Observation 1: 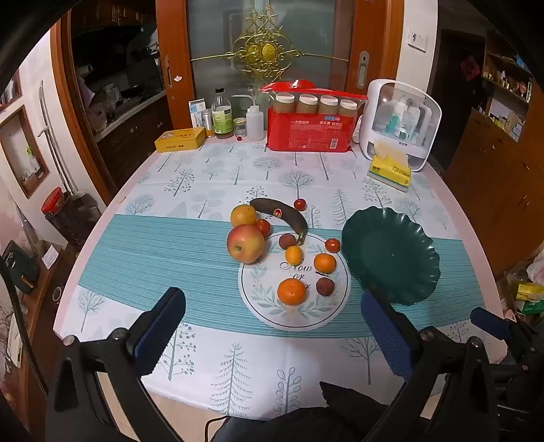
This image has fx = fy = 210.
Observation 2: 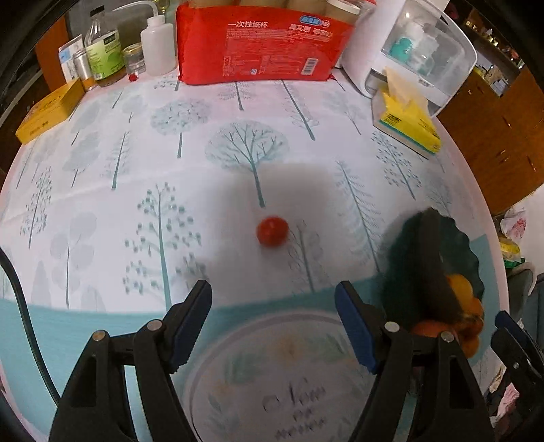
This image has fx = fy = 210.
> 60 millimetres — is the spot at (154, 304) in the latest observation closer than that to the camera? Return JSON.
{"value": false}
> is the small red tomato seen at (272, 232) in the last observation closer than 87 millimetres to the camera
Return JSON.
{"value": false}
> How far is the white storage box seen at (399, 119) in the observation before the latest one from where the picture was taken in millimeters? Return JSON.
{"value_mm": 551}
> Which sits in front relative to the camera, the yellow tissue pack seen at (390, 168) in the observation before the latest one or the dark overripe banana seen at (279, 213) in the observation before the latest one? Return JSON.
{"value": "dark overripe banana"}
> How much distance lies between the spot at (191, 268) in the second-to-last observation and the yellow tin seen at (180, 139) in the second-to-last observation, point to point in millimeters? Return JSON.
{"value_mm": 517}
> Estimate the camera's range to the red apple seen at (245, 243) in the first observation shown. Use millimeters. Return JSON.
{"value_mm": 351}
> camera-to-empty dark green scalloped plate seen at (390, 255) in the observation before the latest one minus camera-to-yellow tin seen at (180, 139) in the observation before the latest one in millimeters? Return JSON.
{"value_mm": -267}
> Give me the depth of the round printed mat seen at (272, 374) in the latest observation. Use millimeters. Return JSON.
{"value_mm": 149}
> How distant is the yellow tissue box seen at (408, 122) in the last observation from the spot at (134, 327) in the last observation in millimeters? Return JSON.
{"value_mm": 456}
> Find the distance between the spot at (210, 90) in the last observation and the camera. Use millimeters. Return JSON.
{"value_mm": 265}
